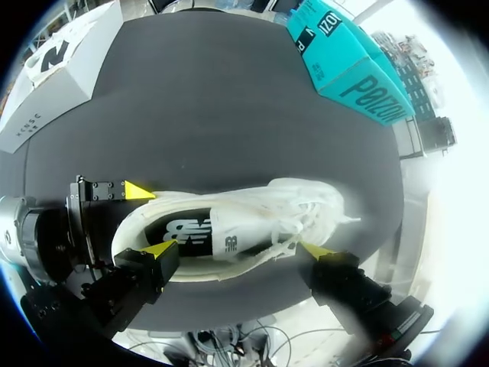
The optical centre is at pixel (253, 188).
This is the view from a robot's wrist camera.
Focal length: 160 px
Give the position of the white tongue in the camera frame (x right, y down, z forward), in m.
(0.001, 0.036, 0.129)
